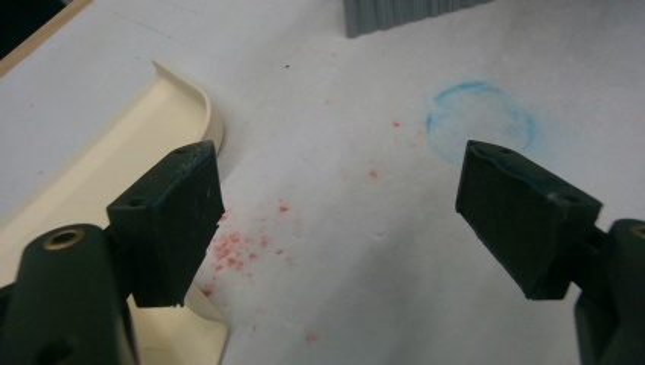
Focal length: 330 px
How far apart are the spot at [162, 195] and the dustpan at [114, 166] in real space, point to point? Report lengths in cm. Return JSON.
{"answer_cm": 16.2}

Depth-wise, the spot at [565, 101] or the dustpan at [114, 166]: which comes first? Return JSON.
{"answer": "spot at [565, 101]"}

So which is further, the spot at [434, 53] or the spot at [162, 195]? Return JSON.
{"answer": "spot at [434, 53]"}

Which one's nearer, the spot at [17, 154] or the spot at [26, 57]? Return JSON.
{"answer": "spot at [17, 154]"}

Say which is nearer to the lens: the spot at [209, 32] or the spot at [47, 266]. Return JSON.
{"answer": "spot at [47, 266]"}

